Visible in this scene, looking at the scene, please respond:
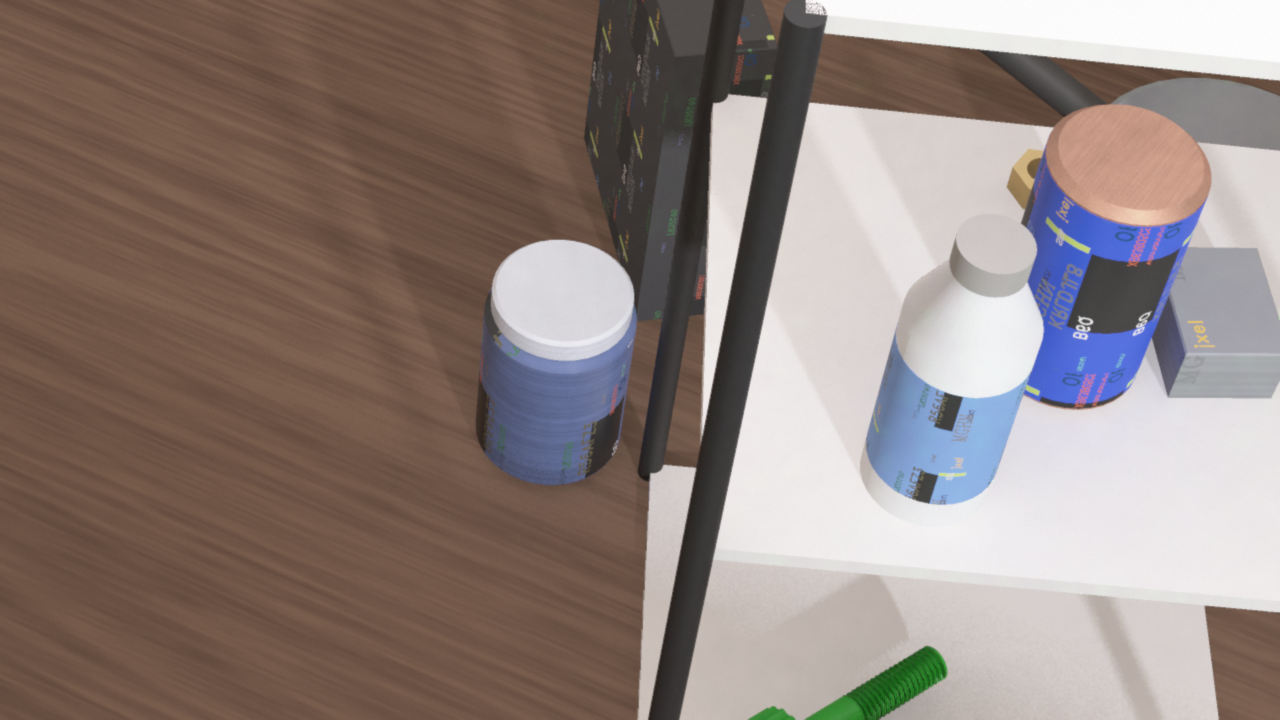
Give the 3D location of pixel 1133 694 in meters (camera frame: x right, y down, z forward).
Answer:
(0.259, 0.175, 1.291)

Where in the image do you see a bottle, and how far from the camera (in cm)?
[955, 377], 92.2 cm

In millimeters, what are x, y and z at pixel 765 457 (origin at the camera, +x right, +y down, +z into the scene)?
(51, 40, 1007)

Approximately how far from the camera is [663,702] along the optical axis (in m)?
1.051

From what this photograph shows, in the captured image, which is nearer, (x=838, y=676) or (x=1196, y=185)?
(x=1196, y=185)

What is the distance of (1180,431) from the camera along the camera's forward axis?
3.405 feet

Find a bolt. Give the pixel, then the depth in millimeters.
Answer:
[879, 690], 1240 millimeters

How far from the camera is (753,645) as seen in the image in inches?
50.68

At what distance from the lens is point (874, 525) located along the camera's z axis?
99.0 centimetres

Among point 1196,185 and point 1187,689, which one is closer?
point 1196,185

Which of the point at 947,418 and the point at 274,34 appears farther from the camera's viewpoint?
the point at 274,34

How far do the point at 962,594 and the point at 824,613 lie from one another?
0.254 feet

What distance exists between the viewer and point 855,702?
1231 mm

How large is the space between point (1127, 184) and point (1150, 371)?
0.425 feet

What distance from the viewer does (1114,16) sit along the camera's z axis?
0.772 metres

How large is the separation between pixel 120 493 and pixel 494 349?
0.719ft

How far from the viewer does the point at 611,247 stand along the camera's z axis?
1.468m

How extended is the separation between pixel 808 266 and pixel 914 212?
0.062 metres

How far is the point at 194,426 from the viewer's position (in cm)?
135.2
